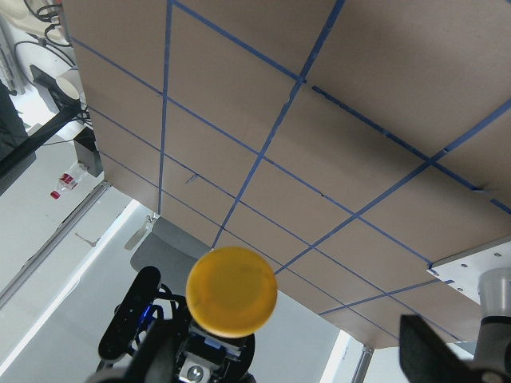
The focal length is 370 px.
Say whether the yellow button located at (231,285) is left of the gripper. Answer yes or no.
yes
